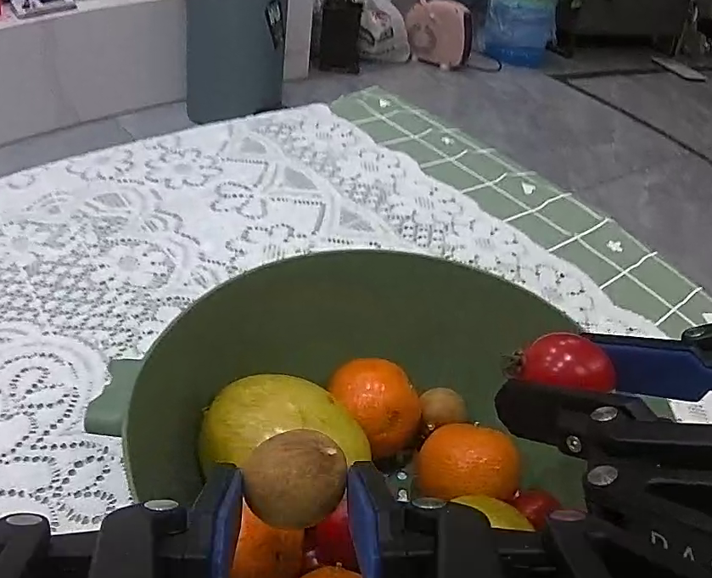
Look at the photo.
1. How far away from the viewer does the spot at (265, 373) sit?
279 millimeters.
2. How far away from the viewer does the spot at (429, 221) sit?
482 millimeters.
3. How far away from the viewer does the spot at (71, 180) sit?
476 millimeters.
